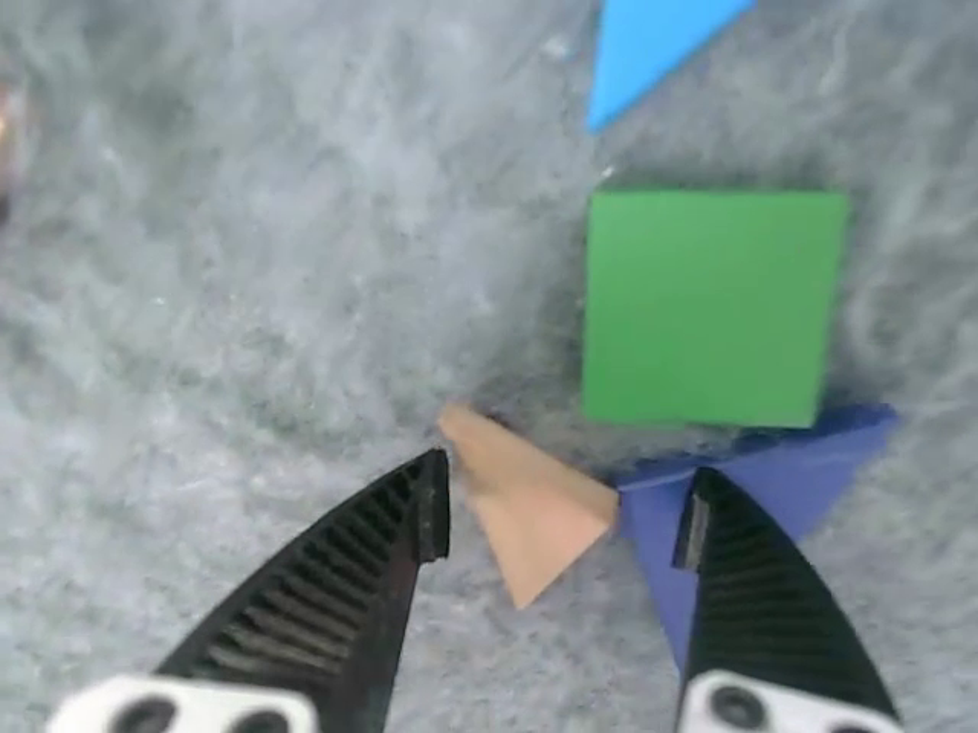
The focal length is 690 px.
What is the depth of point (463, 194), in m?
0.100
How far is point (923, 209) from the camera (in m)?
0.096
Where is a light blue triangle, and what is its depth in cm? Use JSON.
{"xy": [647, 37], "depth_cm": 8.1}
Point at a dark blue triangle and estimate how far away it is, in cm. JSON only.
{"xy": [796, 472], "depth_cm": 11.3}
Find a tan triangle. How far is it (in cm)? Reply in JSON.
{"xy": [541, 512], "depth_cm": 12.4}
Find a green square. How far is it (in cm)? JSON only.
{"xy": [711, 283], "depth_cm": 9.4}
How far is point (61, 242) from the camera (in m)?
0.108
